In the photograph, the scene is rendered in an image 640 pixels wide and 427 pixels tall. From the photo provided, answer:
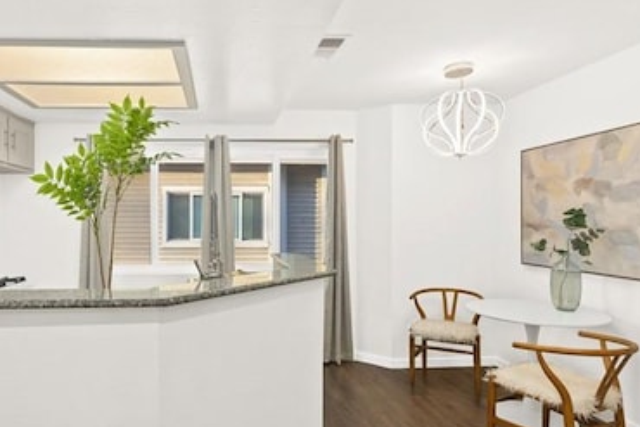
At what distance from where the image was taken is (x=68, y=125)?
13.2 ft

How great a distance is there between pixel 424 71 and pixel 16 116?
3.29m

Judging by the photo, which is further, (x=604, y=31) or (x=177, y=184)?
(x=177, y=184)

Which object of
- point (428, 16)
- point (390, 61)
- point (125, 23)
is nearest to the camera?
point (125, 23)

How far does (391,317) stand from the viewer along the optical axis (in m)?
4.50

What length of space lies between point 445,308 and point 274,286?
2.65m

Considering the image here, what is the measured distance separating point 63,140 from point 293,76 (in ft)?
8.07

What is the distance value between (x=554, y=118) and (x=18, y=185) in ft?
15.1

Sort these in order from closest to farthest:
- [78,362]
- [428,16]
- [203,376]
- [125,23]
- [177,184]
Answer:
1. [78,362]
2. [203,376]
3. [125,23]
4. [428,16]
5. [177,184]

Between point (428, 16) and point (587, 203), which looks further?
point (587, 203)

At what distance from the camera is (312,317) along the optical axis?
237cm

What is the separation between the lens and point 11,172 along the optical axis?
374 centimetres

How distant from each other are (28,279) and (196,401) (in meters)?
3.29

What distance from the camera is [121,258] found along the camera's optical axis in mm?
4317

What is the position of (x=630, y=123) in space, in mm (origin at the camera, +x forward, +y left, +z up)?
(3338, -1873, 553)

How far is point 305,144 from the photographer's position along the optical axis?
4.65 m

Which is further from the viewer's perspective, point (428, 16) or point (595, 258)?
point (595, 258)

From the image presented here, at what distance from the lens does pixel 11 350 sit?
1304mm

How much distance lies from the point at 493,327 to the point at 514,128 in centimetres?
179

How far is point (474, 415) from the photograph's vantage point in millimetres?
3421

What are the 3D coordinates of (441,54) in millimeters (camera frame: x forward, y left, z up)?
(3214, -737, 1014)

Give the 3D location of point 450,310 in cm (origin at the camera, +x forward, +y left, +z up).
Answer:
(453, -113, -89)

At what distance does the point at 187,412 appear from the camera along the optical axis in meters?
1.55
